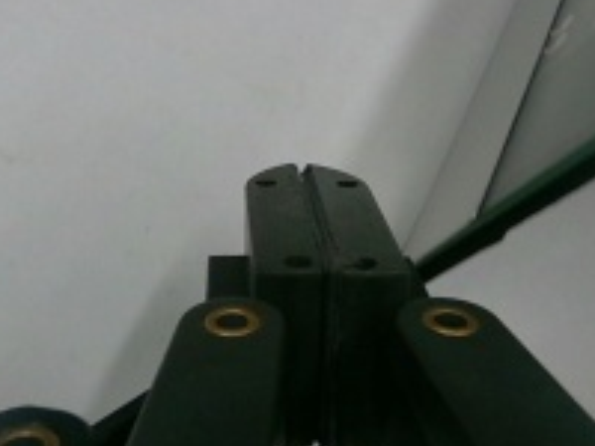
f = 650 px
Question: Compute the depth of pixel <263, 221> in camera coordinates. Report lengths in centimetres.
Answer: 9.3

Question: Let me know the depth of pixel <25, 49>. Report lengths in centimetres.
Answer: 15.0

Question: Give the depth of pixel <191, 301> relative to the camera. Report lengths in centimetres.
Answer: 12.3

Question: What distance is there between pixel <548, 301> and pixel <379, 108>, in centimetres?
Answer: 5.8

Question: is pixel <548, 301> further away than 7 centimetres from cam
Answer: Yes.

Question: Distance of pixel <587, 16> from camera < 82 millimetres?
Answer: No.

